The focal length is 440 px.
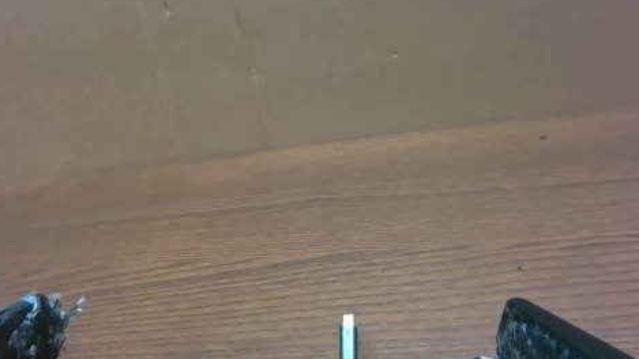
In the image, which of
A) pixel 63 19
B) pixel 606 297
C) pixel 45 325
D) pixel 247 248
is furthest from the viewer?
pixel 63 19

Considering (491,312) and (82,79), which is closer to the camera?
(491,312)

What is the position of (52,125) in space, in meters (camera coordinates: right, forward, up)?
(-0.437, 0.683, 0.087)

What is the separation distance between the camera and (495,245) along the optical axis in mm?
390

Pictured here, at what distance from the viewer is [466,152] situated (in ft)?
1.78

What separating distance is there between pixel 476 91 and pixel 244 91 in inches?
12.36

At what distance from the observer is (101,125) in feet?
2.21

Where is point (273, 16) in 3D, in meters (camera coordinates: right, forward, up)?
(-0.062, 0.571, 0.215)

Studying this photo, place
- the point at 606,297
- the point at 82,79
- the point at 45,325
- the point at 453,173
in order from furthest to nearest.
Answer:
the point at 82,79
the point at 453,173
the point at 606,297
the point at 45,325

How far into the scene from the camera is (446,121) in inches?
24.13

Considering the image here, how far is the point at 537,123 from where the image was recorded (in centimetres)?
58.0

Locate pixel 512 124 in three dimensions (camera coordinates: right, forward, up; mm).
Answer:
(249, 588, 72)

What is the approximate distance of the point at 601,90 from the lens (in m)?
0.57

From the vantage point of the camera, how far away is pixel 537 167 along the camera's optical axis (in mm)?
489

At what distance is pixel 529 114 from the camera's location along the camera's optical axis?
597mm

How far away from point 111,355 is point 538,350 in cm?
35.1

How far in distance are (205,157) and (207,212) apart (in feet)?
0.58

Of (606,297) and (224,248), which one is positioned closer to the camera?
(606,297)

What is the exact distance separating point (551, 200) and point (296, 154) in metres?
0.32

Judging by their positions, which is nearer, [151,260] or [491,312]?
[491,312]

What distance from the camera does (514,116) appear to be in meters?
0.60

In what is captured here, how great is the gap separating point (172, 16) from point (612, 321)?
57.5 cm

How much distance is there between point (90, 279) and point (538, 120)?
1.862ft
